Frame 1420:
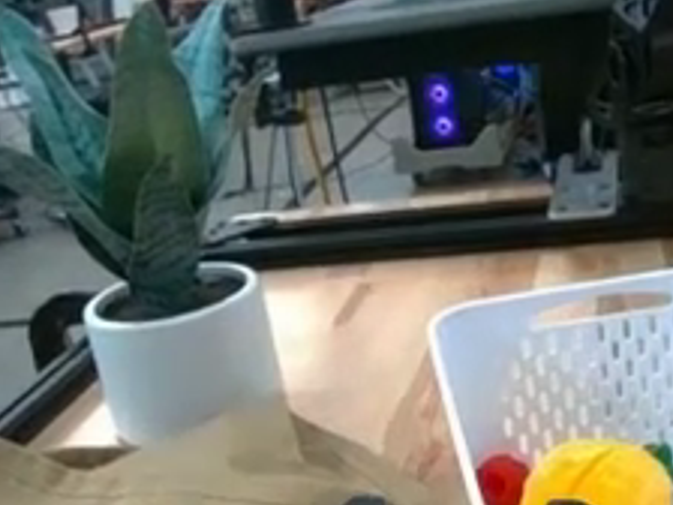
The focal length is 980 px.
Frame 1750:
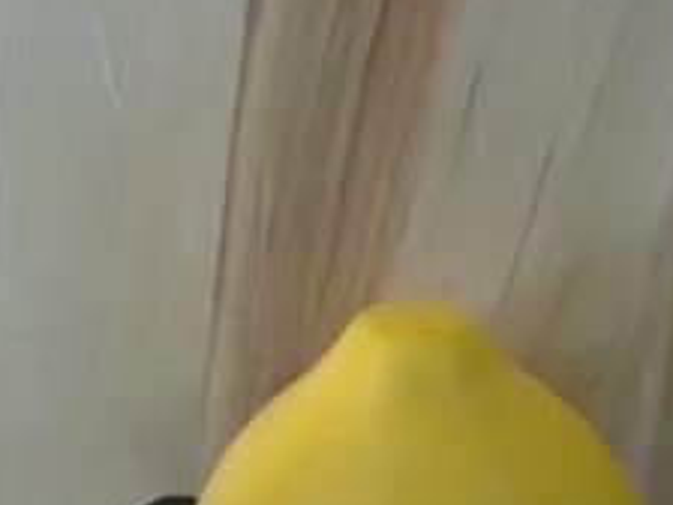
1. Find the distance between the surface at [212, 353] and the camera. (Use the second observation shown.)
0.110 m
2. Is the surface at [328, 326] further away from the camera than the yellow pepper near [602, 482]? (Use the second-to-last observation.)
yes
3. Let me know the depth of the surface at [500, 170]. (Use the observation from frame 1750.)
0.100 m
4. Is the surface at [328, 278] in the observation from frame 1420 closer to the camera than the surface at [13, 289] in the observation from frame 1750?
no
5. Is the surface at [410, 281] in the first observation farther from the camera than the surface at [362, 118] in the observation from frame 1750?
yes
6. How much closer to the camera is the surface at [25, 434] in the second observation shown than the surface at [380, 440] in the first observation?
0.376 m
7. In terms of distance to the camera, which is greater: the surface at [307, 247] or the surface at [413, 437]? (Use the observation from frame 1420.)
the surface at [307, 247]
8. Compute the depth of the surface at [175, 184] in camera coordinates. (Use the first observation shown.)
0.492 m
